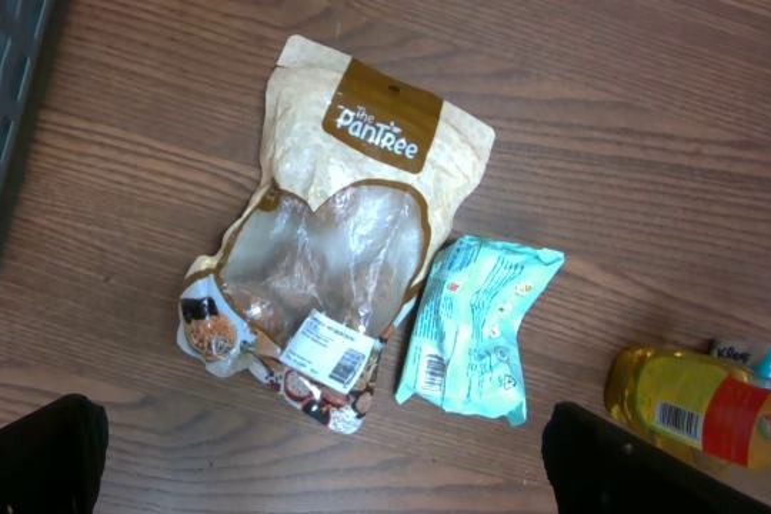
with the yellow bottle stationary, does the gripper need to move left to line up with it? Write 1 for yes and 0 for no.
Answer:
0
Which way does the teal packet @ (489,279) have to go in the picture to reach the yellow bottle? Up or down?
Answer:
down
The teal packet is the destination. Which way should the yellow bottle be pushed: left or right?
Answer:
left
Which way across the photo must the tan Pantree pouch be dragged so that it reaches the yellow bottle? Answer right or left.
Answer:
right
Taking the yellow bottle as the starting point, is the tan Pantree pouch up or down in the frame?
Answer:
up
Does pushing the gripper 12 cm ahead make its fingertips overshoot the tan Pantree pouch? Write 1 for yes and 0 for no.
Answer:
0
